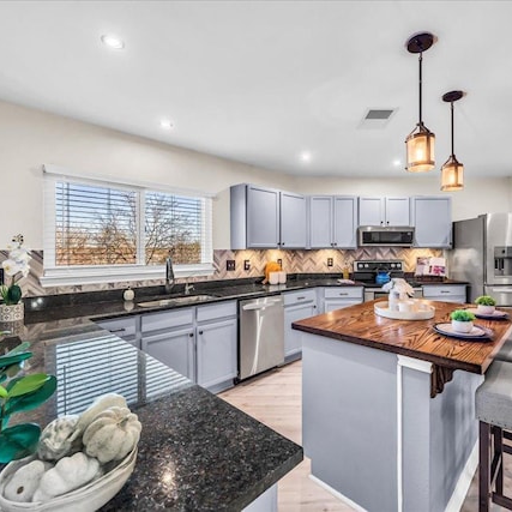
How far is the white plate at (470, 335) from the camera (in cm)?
157.2
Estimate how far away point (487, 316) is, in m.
1.979
